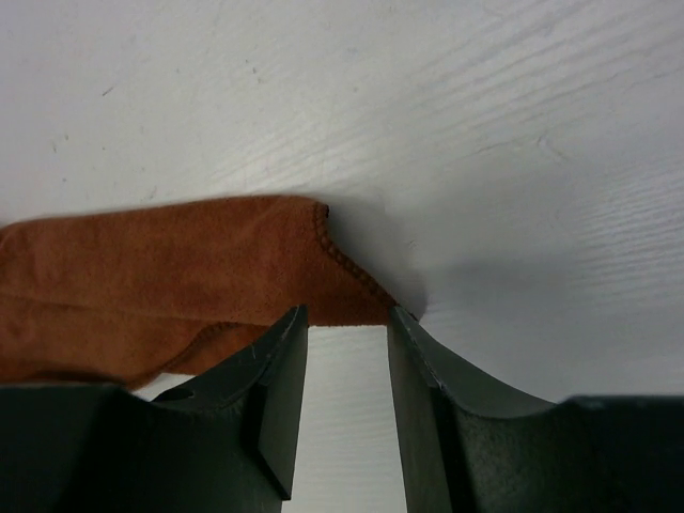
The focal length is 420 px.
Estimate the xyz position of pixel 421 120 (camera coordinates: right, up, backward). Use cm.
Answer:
(2.6, 5.3, -15.4)

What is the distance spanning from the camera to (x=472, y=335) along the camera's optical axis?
168 mm

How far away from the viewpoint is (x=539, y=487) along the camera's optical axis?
0.039m

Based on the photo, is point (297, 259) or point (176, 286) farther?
point (176, 286)

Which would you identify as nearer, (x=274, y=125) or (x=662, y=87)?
(x=662, y=87)

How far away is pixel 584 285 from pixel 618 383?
3.8cm

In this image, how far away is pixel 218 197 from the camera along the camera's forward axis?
205mm

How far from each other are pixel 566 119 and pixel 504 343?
0.274 ft

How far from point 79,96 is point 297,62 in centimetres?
14.1

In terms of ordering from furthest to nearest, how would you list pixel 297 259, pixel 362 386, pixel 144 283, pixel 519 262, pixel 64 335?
pixel 64 335 > pixel 144 283 > pixel 362 386 > pixel 297 259 > pixel 519 262

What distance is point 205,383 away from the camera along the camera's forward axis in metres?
0.079

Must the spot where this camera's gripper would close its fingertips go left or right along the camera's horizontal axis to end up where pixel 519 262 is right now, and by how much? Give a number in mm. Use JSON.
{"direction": "right", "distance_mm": 63}

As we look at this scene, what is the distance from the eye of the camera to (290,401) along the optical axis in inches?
4.27

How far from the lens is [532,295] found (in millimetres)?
154

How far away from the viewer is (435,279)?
169 millimetres

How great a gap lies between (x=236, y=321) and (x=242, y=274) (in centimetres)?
2.5

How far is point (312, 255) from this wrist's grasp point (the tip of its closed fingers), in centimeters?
3.4

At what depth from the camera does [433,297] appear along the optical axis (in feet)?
0.562

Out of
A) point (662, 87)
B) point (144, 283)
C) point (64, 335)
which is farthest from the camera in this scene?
point (64, 335)

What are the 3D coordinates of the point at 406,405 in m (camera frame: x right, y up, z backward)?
(0.014, -0.035, -0.102)

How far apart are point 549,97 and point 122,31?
7.81 inches

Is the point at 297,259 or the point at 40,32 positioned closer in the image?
the point at 297,259

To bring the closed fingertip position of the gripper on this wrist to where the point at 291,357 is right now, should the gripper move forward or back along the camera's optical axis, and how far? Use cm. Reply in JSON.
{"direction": "back", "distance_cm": 4.1}

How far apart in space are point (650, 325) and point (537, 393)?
47 millimetres

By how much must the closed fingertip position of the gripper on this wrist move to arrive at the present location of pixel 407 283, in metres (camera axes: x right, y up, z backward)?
(0.025, 0.009, -0.025)

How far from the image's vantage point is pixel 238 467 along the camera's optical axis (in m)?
0.062

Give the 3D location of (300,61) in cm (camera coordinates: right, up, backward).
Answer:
(-2.0, 8.1, -16.8)
